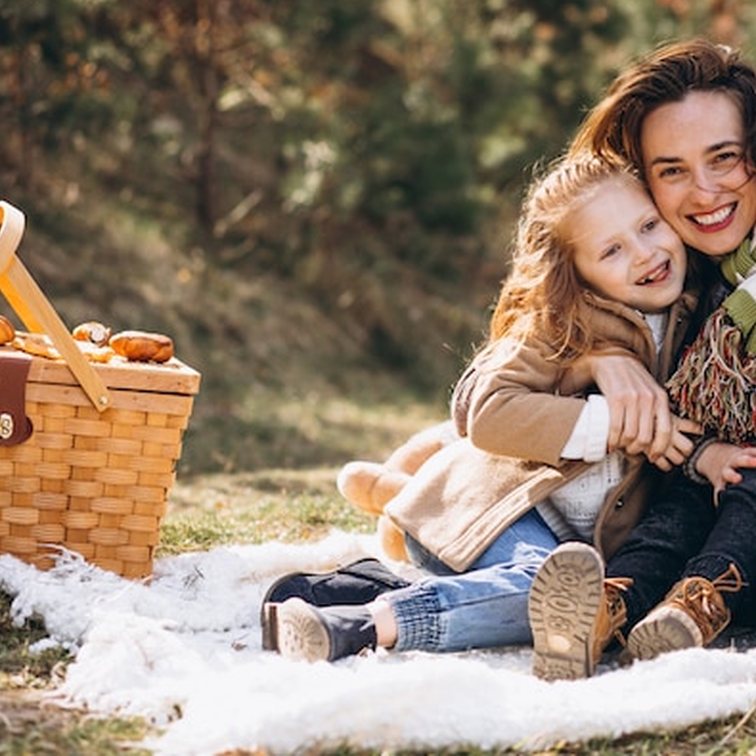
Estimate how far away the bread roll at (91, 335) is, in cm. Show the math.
Edges: (73, 328), (111, 336)
True size ≈ 9.8 cm
Size in the image = √((111 − 73)² + (336 − 328)²) = 39 px
Focal length ≈ 1350 px
Distance from the camera = focal length × true size ÷ size in the image = 1350 × 9.8 ÷ 39 = 339.2 cm
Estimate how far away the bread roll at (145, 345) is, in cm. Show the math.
Edges: (108, 344), (174, 349)
True size ≈ 16.6 cm
Size in the image = √((174 − 108)² + (349 − 344)²) = 66 px
Distance from the camera = focal length × true size ÷ size in the image = 1350 × 16.6 ÷ 66 = 339.5 cm
